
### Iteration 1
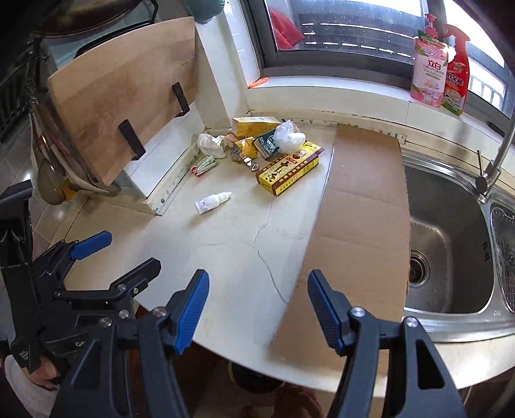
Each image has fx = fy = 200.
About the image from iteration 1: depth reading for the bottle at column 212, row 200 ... 36 cm.

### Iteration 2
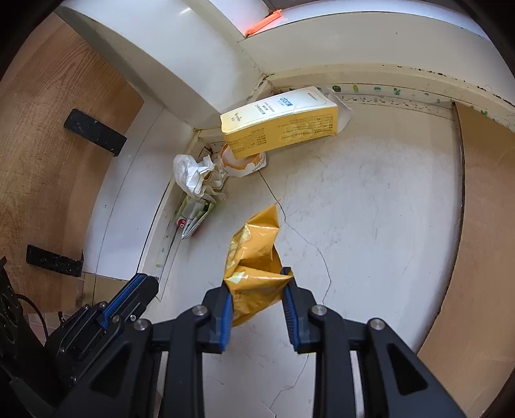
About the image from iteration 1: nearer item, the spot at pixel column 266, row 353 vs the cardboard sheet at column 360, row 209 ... The spot at pixel column 266, row 353.
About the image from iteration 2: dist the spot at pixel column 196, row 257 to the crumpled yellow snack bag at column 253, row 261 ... 17 cm.

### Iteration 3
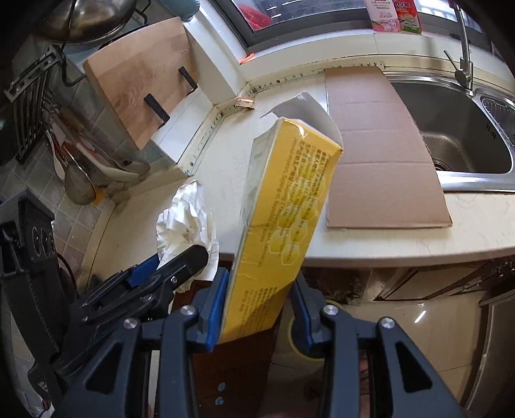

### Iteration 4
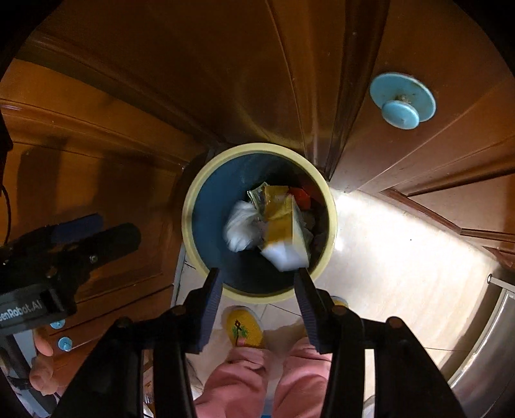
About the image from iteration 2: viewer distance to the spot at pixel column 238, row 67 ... 20 cm.
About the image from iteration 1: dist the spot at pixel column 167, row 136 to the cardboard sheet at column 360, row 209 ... 43 cm.
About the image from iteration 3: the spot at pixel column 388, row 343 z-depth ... 5 cm.
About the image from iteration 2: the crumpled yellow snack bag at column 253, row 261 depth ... 11 cm.
